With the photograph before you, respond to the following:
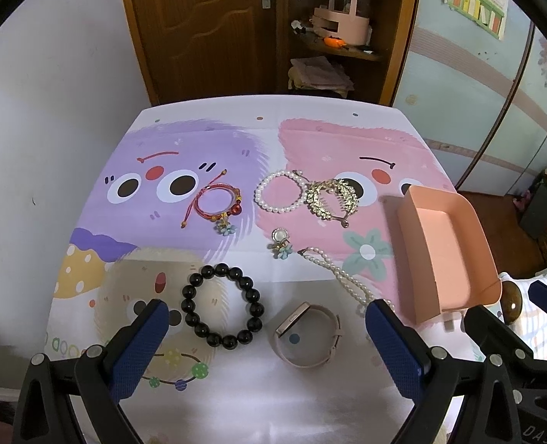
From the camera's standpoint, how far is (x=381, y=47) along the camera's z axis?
664 millimetres

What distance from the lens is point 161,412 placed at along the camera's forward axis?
0.158 metres

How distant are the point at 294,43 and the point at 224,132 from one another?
113.6cm

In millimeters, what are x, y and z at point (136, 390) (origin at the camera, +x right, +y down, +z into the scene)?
(-141, 174, 168)

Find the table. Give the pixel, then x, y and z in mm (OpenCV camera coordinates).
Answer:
(267, 409), at (-4, 175, 171)

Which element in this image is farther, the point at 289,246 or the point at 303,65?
the point at 303,65

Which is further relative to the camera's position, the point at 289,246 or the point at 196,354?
the point at 289,246

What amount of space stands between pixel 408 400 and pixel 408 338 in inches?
7.66

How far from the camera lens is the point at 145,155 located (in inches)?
14.85

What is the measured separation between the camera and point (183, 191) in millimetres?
323

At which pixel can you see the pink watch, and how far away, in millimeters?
(307,335), 216 millimeters

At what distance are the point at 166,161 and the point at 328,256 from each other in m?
0.299

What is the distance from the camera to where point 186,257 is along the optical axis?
0.263 meters

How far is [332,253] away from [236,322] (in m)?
0.133

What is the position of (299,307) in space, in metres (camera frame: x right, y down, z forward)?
(0.025, 0.080, 0.210)

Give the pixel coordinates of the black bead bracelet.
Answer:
(223,306)

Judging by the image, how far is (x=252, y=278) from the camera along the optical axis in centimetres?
25.1

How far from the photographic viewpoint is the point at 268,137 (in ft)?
1.308

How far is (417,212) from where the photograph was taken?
9.91 inches

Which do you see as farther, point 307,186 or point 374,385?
point 307,186
